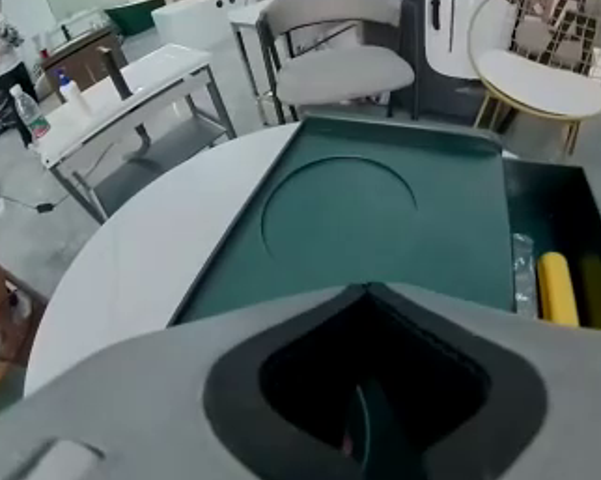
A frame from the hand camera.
Operator: Would you say the point at x=471, y=0 sits under 50 cm away from the camera? (Y/N)
Robot: N.
Operator: Relative to the camera, is the point at x=249, y=90 farther off than the point at x=196, y=176? (Y/N)
Robot: Y.
Operator: Find how much deeper the point at x=239, y=77 is than the point at x=596, y=42 in this image.
Robot: About 184.5 cm.
Operator: The point at x=237, y=114 — depth?
Robot: About 195.4 cm.
Operator: Guess how far the point at x=413, y=176 is from the lens.
Robot: About 14.3 cm.
